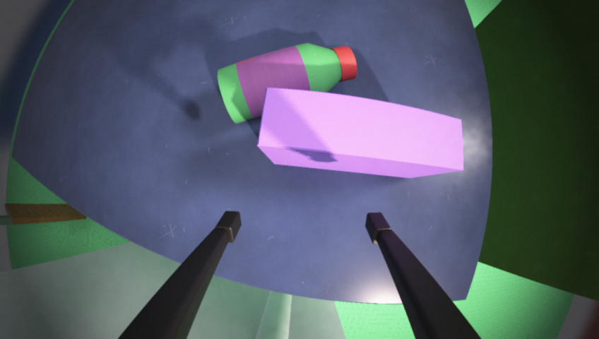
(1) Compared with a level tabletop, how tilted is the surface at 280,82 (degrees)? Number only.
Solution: 36
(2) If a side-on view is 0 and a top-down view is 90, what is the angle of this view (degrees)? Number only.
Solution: 84
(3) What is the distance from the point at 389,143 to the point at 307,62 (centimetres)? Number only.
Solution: 8
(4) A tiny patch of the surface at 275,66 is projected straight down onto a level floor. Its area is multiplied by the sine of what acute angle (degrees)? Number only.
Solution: 85
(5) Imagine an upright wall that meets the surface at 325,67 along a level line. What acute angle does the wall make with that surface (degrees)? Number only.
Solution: 50
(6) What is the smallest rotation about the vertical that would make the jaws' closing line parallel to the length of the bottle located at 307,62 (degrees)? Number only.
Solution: 18
